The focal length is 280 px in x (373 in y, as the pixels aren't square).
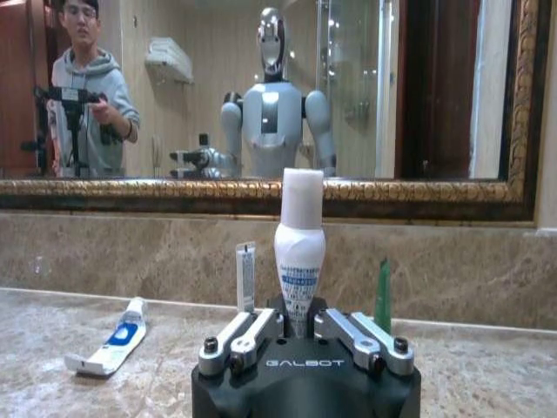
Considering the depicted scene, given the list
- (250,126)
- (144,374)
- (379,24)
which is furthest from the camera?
(379,24)

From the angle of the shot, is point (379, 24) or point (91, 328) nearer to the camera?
point (91, 328)

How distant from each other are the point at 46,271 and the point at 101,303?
0.16m

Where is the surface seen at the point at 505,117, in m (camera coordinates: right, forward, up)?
(0.344, 0.433, 0.111)

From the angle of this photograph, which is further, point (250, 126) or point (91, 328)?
point (250, 126)

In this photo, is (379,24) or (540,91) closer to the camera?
(540,91)

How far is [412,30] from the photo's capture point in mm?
1455

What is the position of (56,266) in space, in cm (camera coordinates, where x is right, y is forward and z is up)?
(-46.8, 58.3, -8.3)

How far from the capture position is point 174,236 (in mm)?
538

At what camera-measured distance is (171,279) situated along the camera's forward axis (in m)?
0.54

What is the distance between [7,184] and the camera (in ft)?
1.87

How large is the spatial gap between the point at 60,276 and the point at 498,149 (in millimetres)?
832

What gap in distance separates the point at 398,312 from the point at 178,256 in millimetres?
405

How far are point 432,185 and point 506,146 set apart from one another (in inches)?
4.52

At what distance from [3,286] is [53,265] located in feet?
0.43

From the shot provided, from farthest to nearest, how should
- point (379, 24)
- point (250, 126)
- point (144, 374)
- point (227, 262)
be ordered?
point (379, 24)
point (250, 126)
point (227, 262)
point (144, 374)

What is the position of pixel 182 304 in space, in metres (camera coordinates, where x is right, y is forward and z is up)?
(-0.190, 0.539, -0.129)

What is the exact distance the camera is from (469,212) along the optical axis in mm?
452

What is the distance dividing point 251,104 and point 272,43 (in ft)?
0.71

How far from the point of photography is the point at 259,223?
20.09 inches

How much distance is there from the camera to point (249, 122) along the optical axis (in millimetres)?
1316

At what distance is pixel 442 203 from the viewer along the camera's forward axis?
455 mm

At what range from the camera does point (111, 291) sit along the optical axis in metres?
0.57
